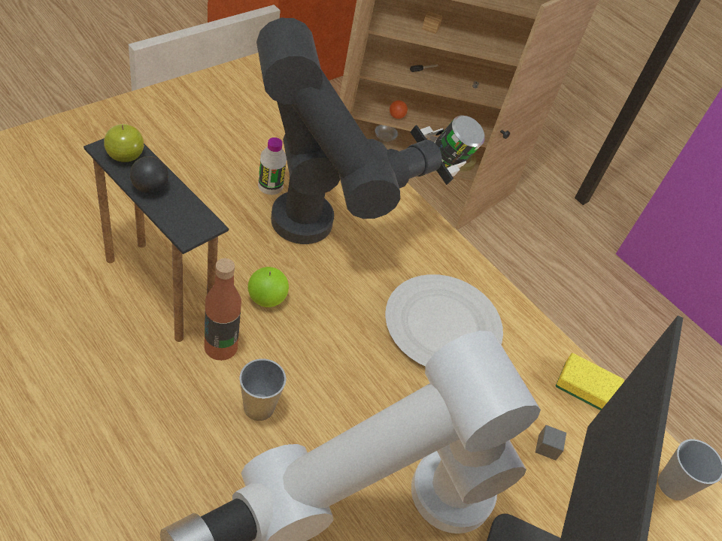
The camera is separated from the cup located at [261, 385] by 4.4 ft.
Of the two, the bottle located at [272, 167] and the block located at [550, 442], the one nearest the camera is the block.
The z-distance from the camera to the spot at pixel [434, 476] is 4.1 ft.
In this image, the depth of the plate located at [437, 314] is roughly 5.0 ft.
Of the spot at pixel [361, 326] and the spot at pixel [530, 8], nearest the camera position is the spot at pixel [361, 326].
Depth-wise, of the spot at pixel [113, 252] and the spot at pixel [529, 536], the nearer is the spot at pixel [529, 536].
The straight-line distance between the spot at pixel [266, 133] and the block located at [550, 442] is 3.1 ft.
